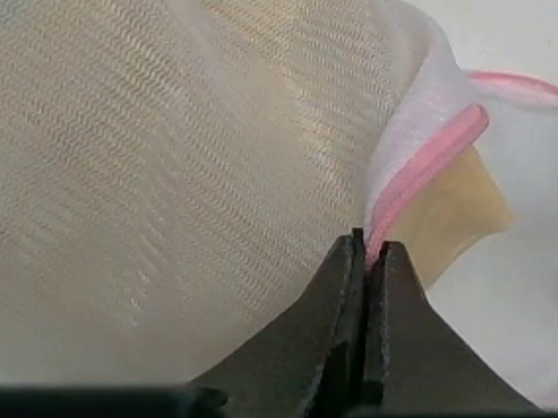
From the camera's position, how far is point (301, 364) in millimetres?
88

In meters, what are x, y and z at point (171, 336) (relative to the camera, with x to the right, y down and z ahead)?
(-0.022, 0.027, 0.171)

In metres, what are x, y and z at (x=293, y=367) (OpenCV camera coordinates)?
(0.002, 0.017, 0.087)

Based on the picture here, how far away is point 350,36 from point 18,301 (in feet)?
0.290

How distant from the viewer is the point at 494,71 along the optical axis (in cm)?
37.5

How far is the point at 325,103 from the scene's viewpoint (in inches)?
6.55

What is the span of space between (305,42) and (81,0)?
0.046 metres

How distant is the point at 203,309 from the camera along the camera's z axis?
170 mm

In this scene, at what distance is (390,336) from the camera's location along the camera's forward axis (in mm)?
94

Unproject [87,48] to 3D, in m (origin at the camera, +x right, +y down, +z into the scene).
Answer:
(-0.038, -0.033, 0.160)

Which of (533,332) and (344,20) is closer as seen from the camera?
(344,20)

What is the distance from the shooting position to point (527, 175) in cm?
37.9

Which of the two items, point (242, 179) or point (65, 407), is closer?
point (65, 407)

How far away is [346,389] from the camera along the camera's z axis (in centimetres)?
8.3

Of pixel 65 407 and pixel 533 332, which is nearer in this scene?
pixel 65 407

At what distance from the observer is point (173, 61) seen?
16.1cm

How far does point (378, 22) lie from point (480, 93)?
219 millimetres

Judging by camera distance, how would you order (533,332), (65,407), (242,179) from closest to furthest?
1. (65,407)
2. (242,179)
3. (533,332)

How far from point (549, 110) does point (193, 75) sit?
0.920 ft

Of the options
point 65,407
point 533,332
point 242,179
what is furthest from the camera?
point 533,332

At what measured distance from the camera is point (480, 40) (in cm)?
37.4

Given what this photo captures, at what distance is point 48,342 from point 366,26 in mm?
95

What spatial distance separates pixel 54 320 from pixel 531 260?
26.9 cm
